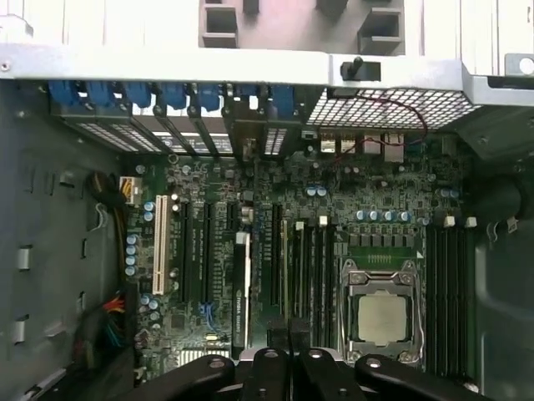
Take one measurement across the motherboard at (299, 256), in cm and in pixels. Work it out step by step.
Real size ≈ 28.7 cm
Endpoints: (126, 265), (442, 250)
Apparent size = √((442 - 126)² + (265 - 250)²) = 316 px
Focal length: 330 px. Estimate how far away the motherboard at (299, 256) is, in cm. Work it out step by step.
Depth = focal length · real size / apparent size = 330 · 28.7 / 316 = 30.0 cm
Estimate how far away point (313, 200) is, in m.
0.305
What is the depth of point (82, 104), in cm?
18.8
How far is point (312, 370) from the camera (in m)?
0.096
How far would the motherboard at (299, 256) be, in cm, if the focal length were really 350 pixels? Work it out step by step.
Depth = focal length · real size / apparent size = 350 · 28.7 / 316 = 31.8 cm
